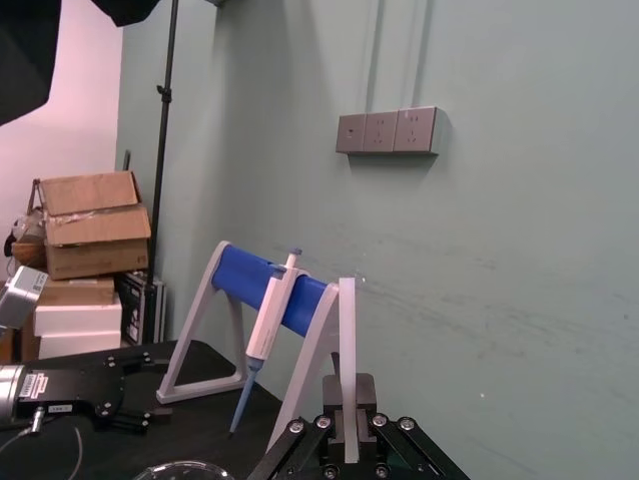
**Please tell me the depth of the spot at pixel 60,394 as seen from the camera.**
Maybe 413 mm.

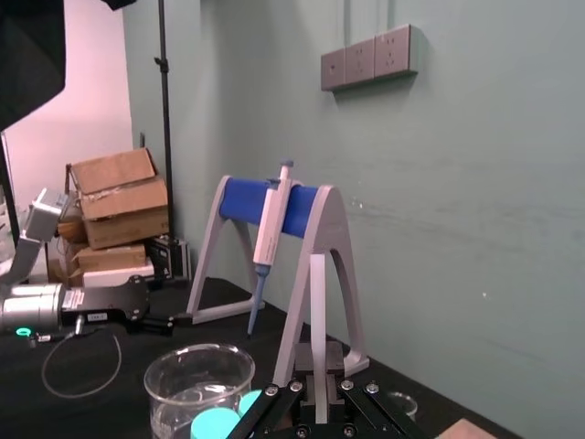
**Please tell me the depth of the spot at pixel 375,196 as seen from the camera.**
Maybe 850 mm.

